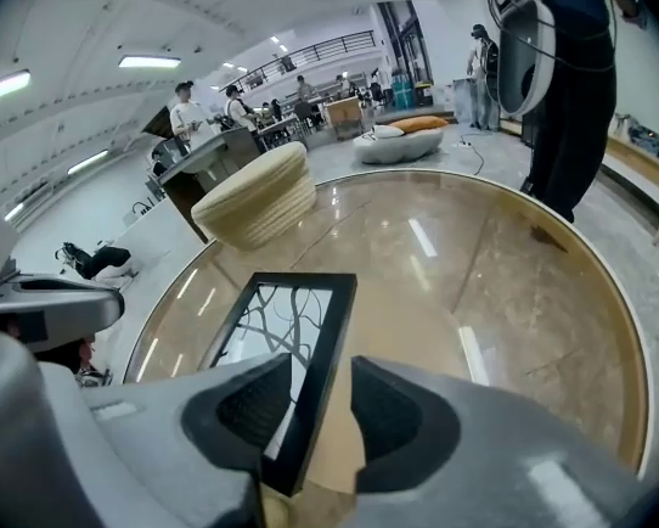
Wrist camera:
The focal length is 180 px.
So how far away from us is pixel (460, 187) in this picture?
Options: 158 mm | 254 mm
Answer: 254 mm
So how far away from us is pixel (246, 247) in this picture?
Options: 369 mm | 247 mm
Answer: 247 mm
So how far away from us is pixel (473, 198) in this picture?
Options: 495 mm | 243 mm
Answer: 243 mm
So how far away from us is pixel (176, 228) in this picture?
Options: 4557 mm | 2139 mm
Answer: 2139 mm
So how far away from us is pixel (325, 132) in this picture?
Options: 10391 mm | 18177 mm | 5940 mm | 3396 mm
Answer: 3396 mm
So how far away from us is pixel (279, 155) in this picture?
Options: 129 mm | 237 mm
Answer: 237 mm
